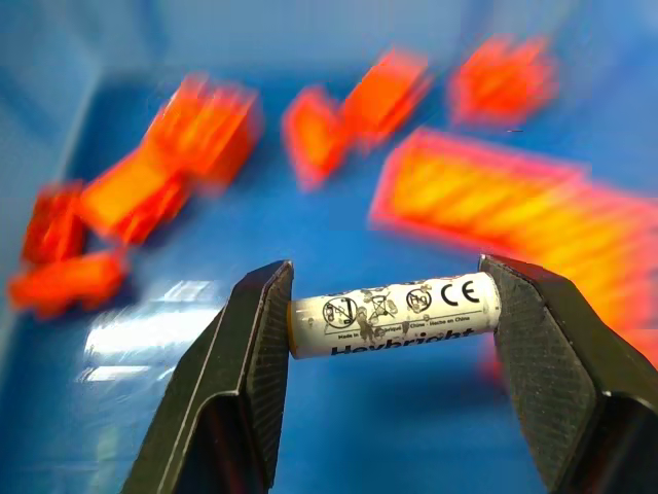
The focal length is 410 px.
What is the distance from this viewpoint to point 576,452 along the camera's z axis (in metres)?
0.062

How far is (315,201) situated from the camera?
16.5cm

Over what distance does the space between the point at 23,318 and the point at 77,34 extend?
12.2 cm

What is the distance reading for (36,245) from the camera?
0.470 ft

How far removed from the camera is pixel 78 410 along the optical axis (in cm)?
12.7

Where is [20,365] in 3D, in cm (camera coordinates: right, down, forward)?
(-10.1, 3.9, 13.2)

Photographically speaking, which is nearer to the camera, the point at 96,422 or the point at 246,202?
the point at 96,422

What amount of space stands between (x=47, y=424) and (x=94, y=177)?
96 mm

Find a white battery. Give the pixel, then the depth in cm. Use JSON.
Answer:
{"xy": [397, 313], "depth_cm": 9.1}

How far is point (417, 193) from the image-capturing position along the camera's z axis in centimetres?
15.3

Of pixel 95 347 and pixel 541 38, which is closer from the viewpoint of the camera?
pixel 95 347

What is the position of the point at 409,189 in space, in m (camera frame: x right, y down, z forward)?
(0.032, -0.022, 0.154)

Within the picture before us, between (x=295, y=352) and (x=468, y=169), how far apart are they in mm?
105

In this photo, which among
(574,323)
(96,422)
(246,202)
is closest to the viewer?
(574,323)

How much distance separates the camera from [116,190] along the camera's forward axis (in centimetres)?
14.8

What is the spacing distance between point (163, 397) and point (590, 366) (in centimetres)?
6.5

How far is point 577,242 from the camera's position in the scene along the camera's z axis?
14.0 cm

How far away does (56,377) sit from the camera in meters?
0.131
